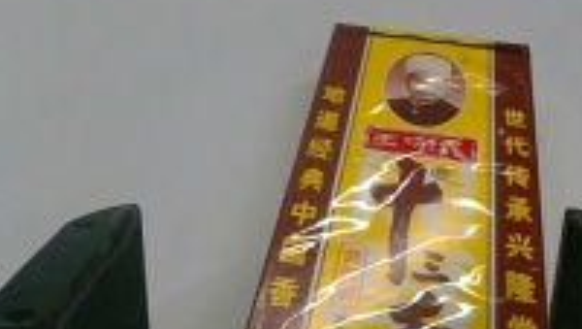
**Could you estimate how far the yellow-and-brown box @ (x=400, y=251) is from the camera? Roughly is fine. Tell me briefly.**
The yellow-and-brown box @ (x=400, y=251) lies at roughly 13cm from the camera.

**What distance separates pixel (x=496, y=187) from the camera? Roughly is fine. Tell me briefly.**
The camera is separated from pixel (x=496, y=187) by 15cm.

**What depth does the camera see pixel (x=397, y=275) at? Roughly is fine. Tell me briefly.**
From where the picture was taken, pixel (x=397, y=275) is about 13cm away.

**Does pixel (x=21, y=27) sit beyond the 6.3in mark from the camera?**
yes

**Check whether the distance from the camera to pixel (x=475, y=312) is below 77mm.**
no

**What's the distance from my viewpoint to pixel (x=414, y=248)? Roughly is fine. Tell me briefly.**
In this image, the depth of pixel (x=414, y=248) is roughly 13cm.

